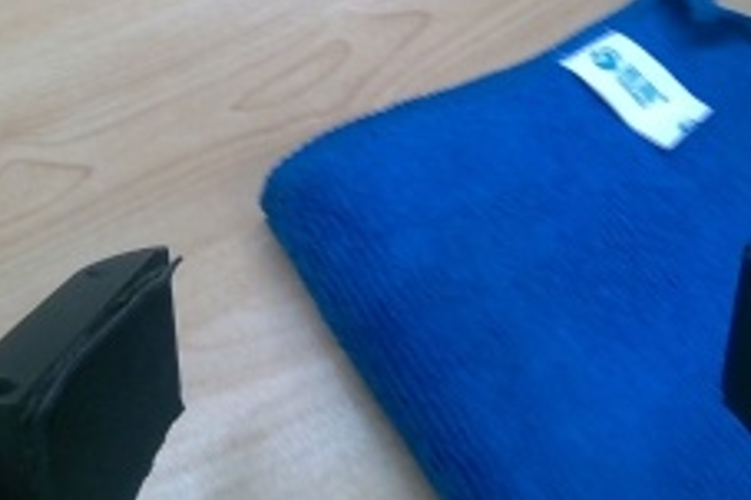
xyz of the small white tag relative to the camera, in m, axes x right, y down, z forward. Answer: 0.067, -0.042, 0.186
